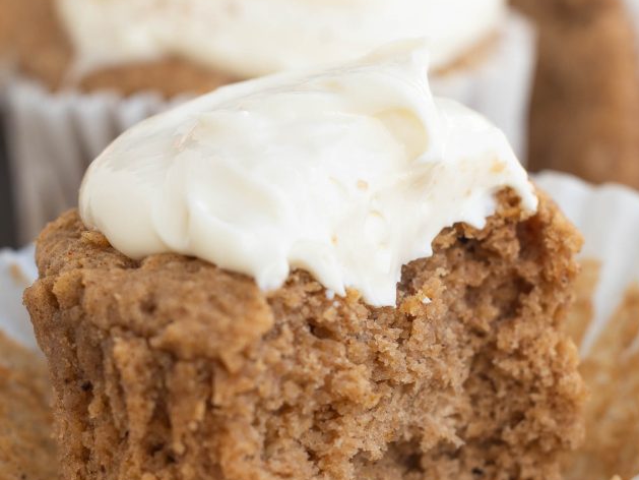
[INFO] the white frosting swirl located at (x=304, y=177) end-to-end length: 5.1 cm.
